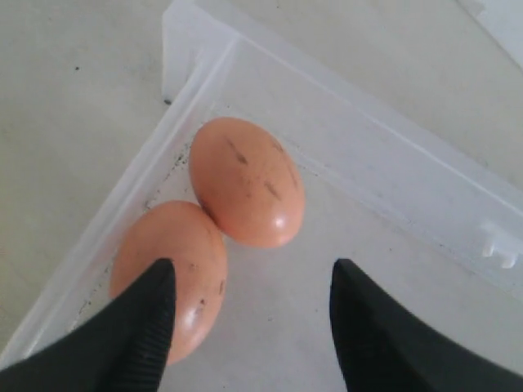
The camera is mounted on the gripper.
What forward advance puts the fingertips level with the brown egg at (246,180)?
0.036m
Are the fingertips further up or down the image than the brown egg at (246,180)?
down
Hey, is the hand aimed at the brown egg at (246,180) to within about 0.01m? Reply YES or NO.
NO
